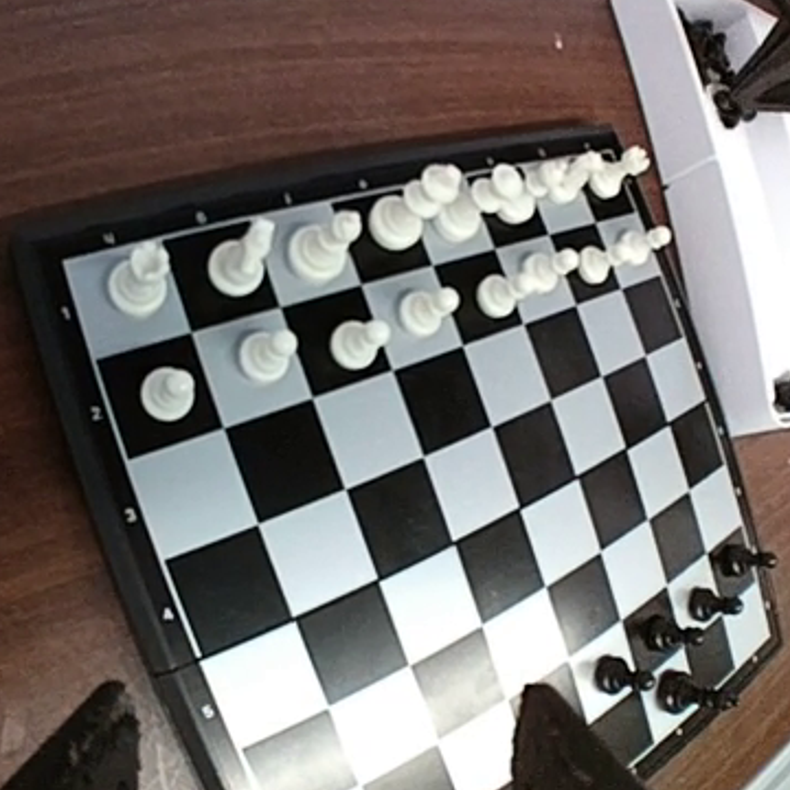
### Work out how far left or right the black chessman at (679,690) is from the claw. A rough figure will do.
Right by 6 inches

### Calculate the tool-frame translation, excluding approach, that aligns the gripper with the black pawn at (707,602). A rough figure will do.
Right by 7 inches, then down by 5 inches

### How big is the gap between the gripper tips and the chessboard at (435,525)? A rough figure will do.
6 inches

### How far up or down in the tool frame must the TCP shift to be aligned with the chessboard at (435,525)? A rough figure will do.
Down by 3 inches

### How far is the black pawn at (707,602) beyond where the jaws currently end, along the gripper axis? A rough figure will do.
6 inches

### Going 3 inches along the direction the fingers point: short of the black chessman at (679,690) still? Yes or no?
Yes

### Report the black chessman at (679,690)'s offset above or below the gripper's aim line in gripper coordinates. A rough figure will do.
Down by 6 inches

